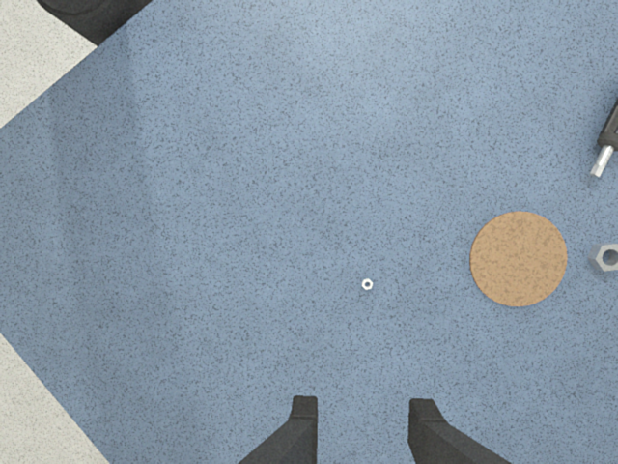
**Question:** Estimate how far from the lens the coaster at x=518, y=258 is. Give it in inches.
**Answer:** 16.9

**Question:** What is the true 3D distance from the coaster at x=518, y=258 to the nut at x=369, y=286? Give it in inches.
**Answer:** 6.0

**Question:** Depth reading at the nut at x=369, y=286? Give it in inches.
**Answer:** 17.1

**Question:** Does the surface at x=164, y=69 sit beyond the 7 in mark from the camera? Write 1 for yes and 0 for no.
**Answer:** 1

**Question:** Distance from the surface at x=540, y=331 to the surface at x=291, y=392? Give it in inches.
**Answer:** 10.5

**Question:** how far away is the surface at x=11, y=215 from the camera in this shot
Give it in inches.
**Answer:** 17.2

